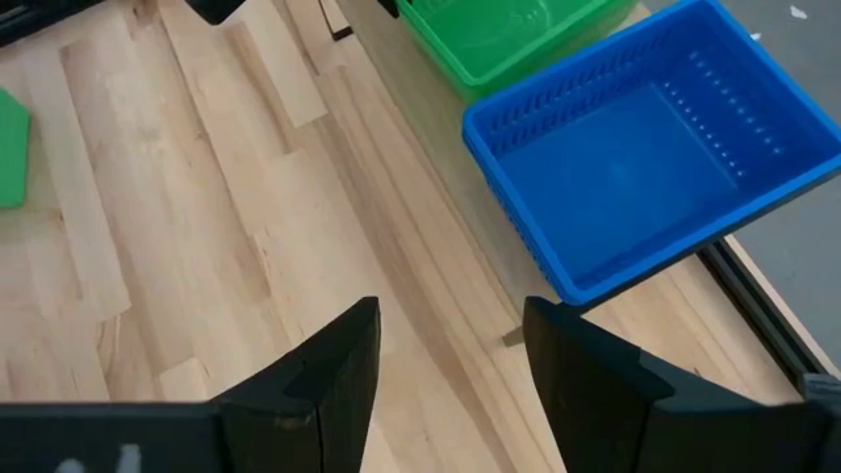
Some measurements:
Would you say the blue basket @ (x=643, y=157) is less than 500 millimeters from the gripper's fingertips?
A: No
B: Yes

B

